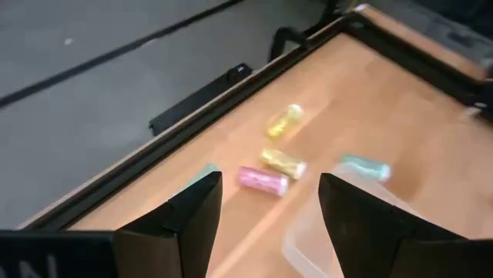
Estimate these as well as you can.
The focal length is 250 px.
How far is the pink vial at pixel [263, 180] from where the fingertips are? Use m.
0.213 meters
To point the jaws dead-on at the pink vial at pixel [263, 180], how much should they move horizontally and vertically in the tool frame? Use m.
right: 0.008 meters; down: 0.100 meters
